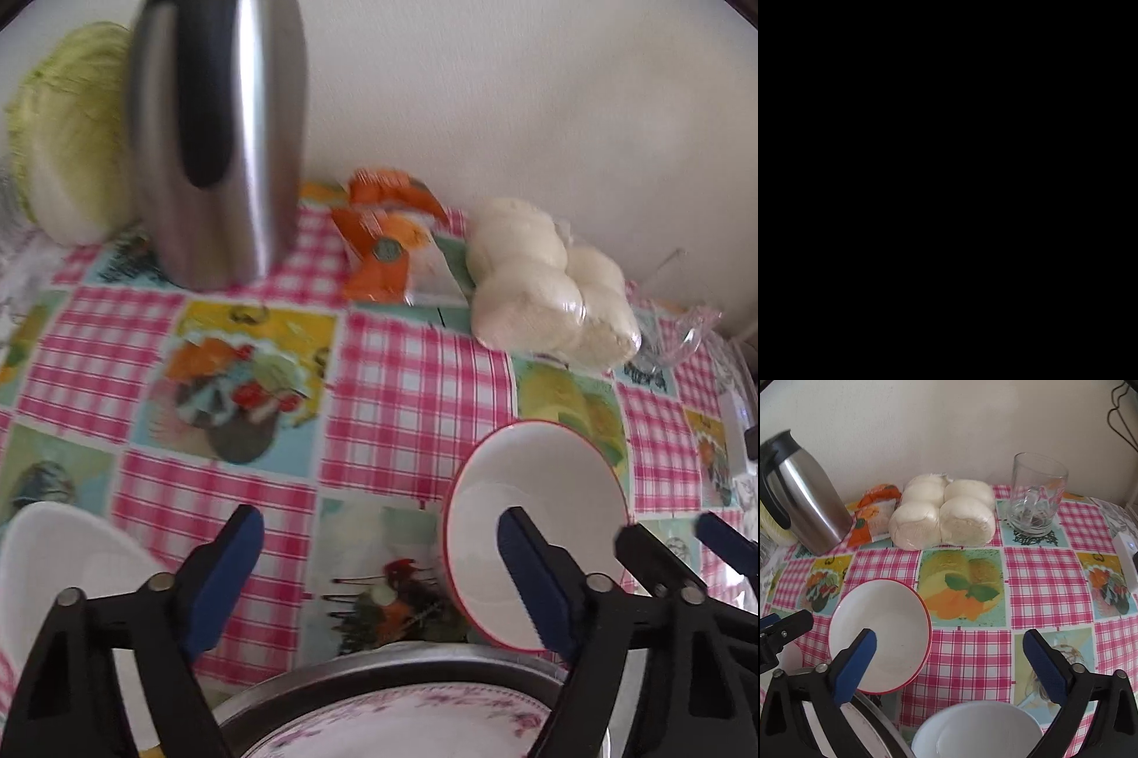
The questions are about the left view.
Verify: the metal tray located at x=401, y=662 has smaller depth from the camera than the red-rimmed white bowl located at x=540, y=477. Yes.
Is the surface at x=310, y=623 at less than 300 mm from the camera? Yes.
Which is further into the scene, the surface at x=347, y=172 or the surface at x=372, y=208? The surface at x=347, y=172.
